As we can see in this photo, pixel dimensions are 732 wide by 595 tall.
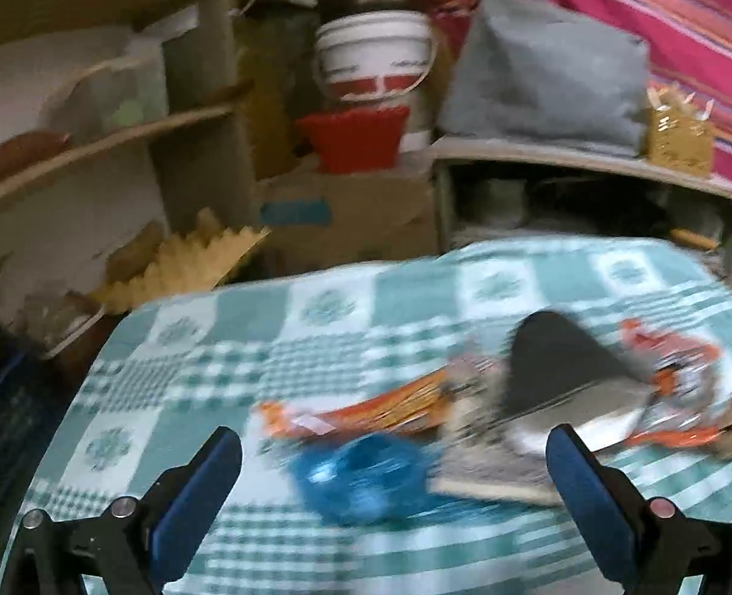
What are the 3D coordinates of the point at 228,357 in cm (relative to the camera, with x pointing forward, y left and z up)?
(30.2, 11.8, -4.9)

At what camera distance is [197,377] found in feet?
0.93

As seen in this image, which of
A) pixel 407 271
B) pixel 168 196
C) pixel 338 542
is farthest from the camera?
pixel 168 196

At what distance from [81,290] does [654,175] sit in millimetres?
1129

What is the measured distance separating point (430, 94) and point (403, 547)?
0.97 m

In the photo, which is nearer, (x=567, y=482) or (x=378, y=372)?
(x=567, y=482)

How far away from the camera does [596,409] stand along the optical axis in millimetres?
145

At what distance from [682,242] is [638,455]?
0.66 meters

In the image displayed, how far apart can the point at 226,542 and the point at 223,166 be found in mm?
682

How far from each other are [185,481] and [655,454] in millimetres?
238

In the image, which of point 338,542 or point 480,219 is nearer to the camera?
point 338,542

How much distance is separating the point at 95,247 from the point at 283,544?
0.70 metres

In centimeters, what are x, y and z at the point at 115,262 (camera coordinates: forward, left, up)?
(58.4, 47.0, 7.4)

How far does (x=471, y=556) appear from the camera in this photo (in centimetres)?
14.0

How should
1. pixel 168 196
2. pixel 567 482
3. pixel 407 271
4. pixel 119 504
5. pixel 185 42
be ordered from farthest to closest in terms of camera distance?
pixel 168 196
pixel 185 42
pixel 407 271
pixel 567 482
pixel 119 504

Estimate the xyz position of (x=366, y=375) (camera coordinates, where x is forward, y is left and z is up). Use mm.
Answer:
(265, 0, -56)

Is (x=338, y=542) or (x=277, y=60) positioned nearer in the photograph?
(x=338, y=542)

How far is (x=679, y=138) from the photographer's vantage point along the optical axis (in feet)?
1.69

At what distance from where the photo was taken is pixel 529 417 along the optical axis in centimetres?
14.7

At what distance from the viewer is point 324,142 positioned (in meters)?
0.70

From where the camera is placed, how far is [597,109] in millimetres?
601

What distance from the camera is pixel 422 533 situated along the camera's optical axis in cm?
15.6

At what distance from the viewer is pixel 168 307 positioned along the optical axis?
0.38 meters
